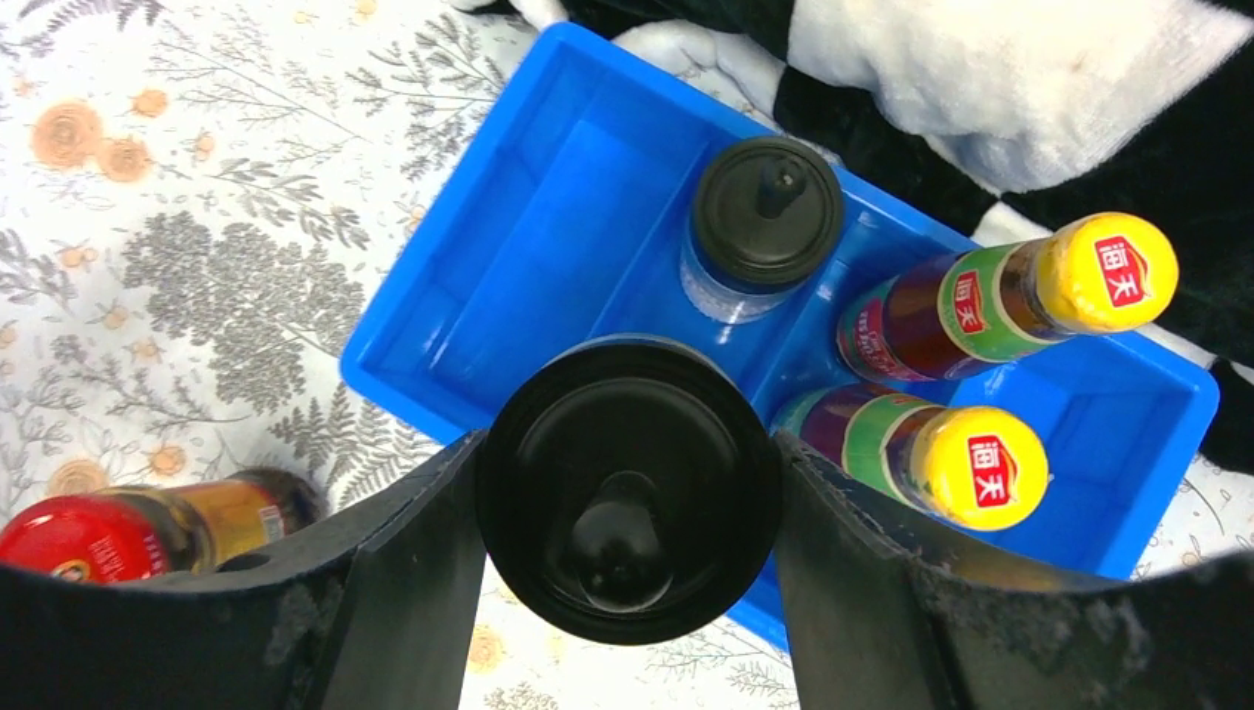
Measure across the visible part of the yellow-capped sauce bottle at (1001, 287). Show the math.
True size: about 3.8 cm
Opposite edges: (990, 247), (1021, 356)
Apparent size = sqrt((1021 - 990)^2 + (356 - 247)^2) = 113 px
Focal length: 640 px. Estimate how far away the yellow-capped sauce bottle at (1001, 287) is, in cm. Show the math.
Depth = focal length * true size / apparent size = 640 * 3.8 / 113 = 21.5 cm
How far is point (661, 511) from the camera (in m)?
0.125
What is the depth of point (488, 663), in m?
0.360
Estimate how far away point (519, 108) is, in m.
0.297
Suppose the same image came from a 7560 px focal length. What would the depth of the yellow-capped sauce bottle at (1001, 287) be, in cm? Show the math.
Depth = focal length * true size / apparent size = 7560 * 3.8 / 113 = 254.2 cm
